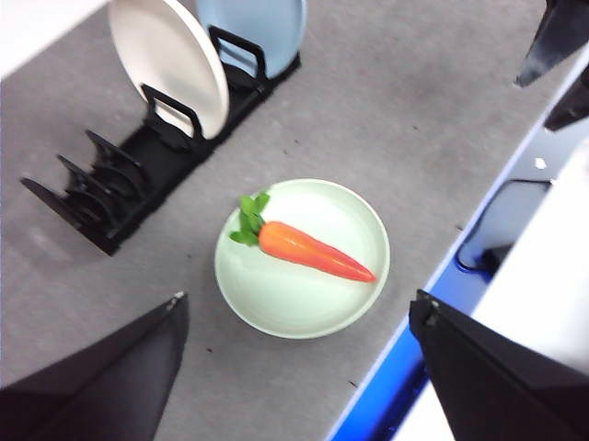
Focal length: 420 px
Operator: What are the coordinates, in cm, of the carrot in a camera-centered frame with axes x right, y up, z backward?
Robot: (-2.5, -2.1, -47.6)
